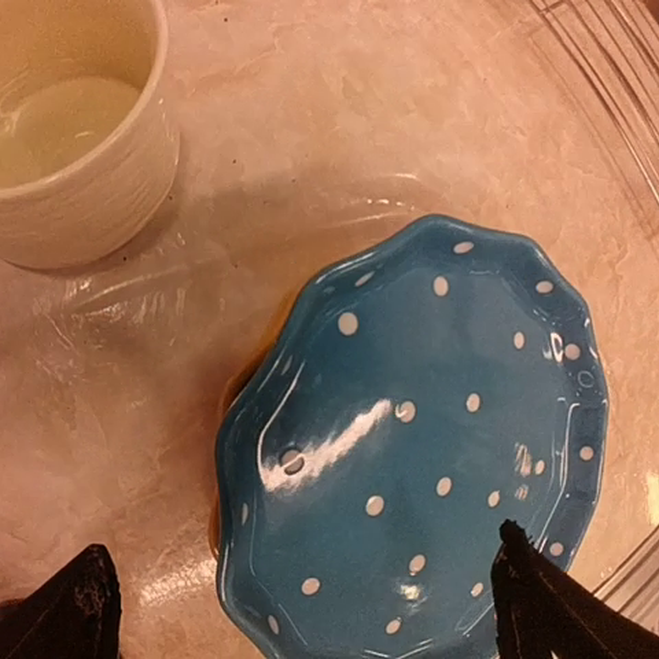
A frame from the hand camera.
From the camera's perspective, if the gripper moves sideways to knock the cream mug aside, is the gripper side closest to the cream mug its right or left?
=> Left
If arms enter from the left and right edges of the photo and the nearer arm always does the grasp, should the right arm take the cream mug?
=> No
